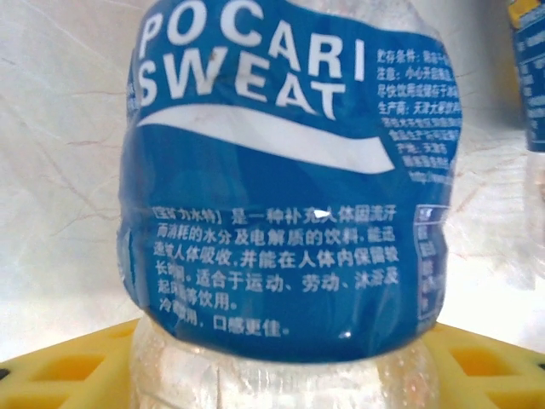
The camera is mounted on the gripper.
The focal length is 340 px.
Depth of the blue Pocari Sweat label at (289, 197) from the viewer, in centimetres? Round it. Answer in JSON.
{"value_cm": 5}
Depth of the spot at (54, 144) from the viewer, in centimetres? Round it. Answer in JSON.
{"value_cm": 12}
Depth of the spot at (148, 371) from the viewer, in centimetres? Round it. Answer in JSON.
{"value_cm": 6}
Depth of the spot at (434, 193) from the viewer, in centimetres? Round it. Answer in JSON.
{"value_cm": 6}
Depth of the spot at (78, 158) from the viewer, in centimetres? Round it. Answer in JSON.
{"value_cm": 12}
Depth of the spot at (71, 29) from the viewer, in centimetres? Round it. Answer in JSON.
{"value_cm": 11}
